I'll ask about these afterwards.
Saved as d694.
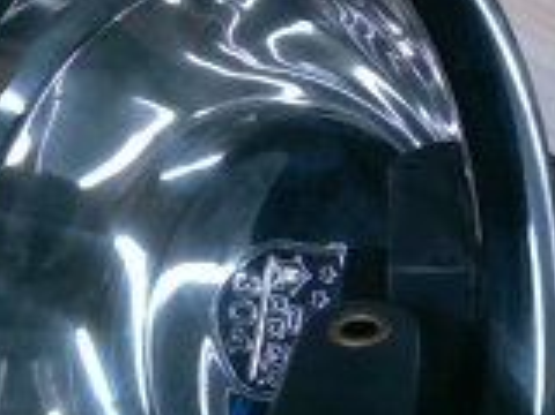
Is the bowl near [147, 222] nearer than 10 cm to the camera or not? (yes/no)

no

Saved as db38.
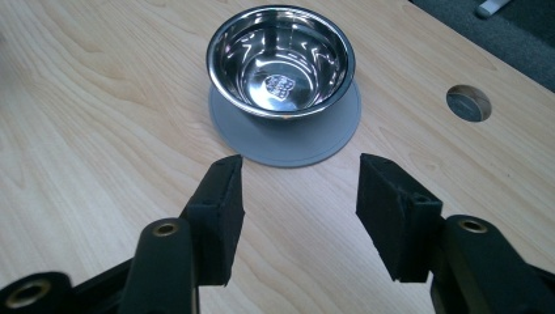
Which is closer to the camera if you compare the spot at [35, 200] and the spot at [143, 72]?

spot at [35, 200]

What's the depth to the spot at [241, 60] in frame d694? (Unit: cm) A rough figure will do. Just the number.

16

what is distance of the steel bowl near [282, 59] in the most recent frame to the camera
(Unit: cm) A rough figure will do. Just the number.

31

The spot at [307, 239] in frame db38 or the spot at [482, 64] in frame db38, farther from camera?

spot at [482, 64] in frame db38

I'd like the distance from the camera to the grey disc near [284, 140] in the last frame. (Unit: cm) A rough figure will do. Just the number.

28

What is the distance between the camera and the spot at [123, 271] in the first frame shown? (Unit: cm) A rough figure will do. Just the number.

17

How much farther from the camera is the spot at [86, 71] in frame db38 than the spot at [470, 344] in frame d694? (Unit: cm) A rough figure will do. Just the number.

24

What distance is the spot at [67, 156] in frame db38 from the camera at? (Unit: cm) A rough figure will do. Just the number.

27

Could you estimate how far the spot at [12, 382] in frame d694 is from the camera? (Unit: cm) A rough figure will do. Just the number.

17

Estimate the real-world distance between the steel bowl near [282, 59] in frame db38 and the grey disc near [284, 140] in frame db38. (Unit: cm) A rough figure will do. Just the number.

10

